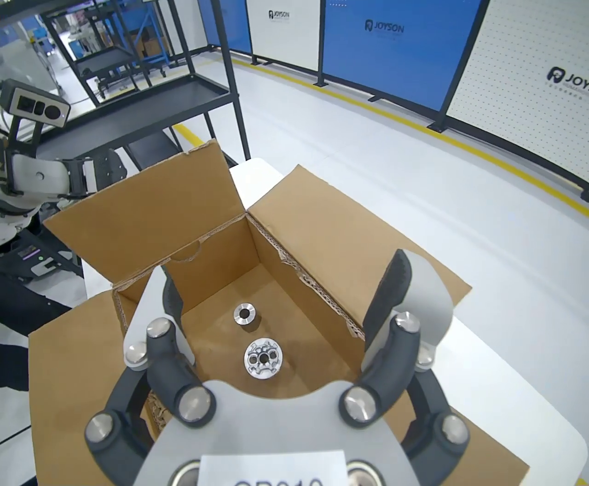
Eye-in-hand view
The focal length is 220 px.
Depth of the white label at pixel column 307, row 468 from the viewer in metres? Digits only.
=> 0.051
Width of the round silver metal disc at pixel column 262, row 358 please. I need it in metres. Digits only.
=> 0.058
how far away is the round silver metal disc at pixel column 262, row 358 from the camera in this shot
I need it in metres. Digits only.
=> 0.337
